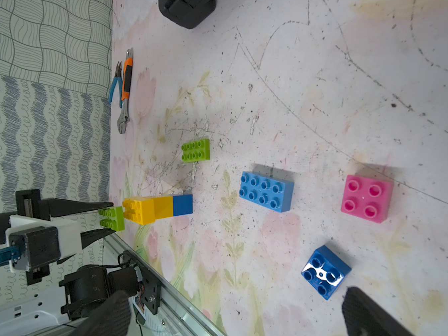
Question: A vertical line sweeps across the photo from left to right. Which does it reach last, the pink square brick at 368,192 or the yellow block at 164,200?
Answer: the pink square brick

Question: With the picture turned half a revolution, where would the yellow block at 164,200 lie relative to the gripper, left or right?
Answer: right

Question: Which direction should the yellow block at 164,200 be pushed, away from the camera or toward the camera, so it ends up the same distance from the lens as the pink square brick at 368,192?
Answer: toward the camera

